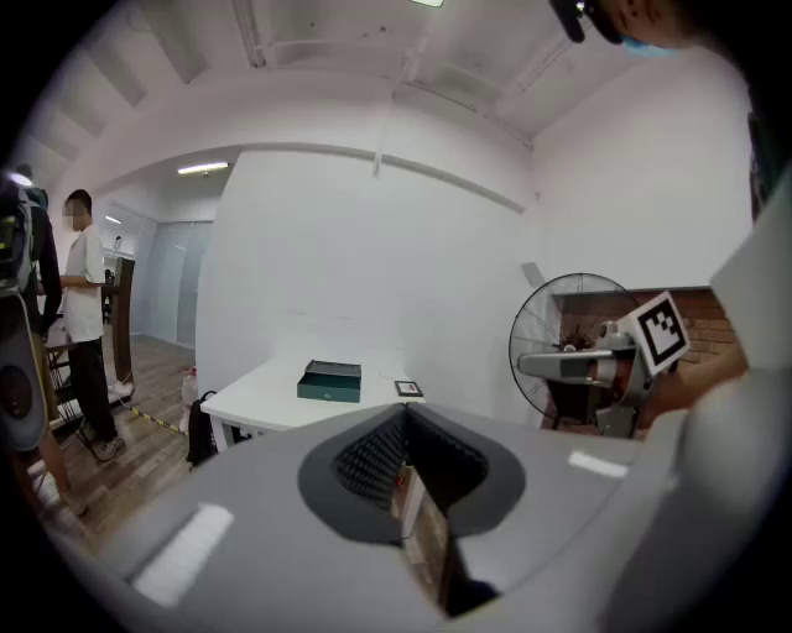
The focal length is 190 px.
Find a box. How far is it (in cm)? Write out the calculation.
Position in the image: (331, 382)
Edge pixels: (301, 378), (361, 384)
Span in the image = √((361 − 301)² + (384 − 378)²) = 60 px
Physical span ≈ 25.2 cm
Depth = focal length × physical span ÷ span in the image = 190 × 25.2 ÷ 60 = 79.8 cm
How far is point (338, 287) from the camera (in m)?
1.015
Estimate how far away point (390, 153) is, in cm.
99.8
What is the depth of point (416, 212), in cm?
109.7
